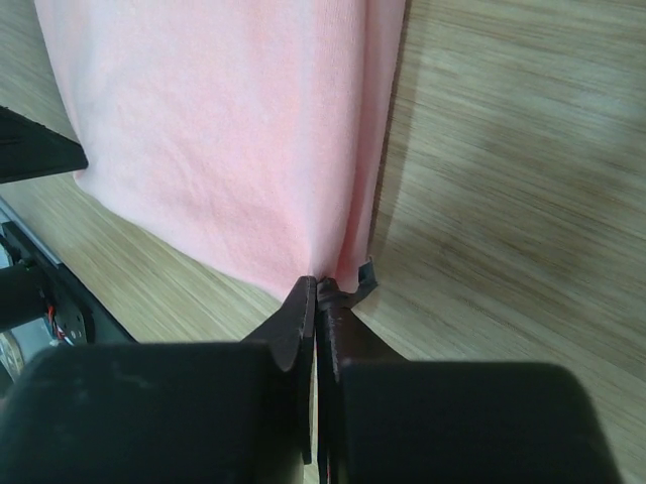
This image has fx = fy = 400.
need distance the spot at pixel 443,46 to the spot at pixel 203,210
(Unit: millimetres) 128
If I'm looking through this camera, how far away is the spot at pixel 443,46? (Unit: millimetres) 110
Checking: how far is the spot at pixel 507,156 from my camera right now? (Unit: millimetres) 108
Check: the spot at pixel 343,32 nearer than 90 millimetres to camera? No
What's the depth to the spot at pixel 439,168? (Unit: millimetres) 121
